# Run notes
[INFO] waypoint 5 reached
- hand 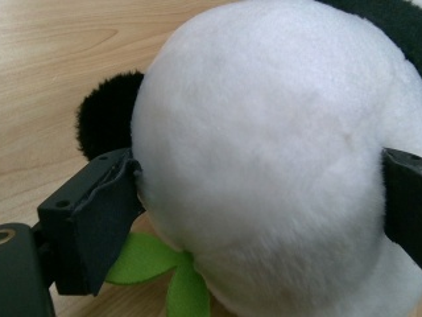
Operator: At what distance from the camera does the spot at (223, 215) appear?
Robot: approx. 8.0 centimetres
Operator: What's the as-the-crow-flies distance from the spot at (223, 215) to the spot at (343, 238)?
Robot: approx. 3.4 centimetres
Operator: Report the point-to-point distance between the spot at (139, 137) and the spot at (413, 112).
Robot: approx. 9.2 centimetres
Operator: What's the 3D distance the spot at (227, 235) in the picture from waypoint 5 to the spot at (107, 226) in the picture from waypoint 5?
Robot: approx. 3.2 centimetres
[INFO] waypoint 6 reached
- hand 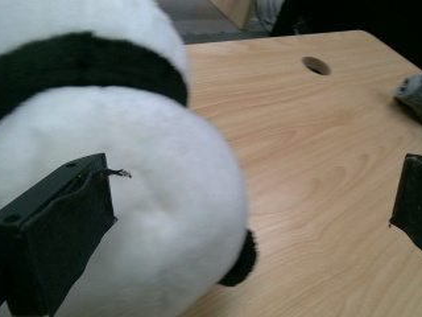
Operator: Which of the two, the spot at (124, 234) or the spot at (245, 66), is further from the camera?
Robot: the spot at (245, 66)
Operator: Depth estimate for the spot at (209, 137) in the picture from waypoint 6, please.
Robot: approx. 14.1 centimetres
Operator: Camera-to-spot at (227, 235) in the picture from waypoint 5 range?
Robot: approx. 8.1 centimetres
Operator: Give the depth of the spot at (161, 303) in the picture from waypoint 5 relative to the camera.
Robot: approx. 12.4 centimetres
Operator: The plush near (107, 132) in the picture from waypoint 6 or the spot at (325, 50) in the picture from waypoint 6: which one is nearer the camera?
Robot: the plush near (107, 132) in the picture from waypoint 6
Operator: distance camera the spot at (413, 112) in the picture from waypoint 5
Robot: approx. 9.3 centimetres
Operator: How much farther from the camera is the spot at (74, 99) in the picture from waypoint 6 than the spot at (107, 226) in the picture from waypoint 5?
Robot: 4.7 centimetres
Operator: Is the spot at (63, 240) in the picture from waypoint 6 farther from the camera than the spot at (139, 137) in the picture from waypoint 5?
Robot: no
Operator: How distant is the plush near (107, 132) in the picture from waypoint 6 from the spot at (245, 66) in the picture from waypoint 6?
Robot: approx. 30.7 centimetres
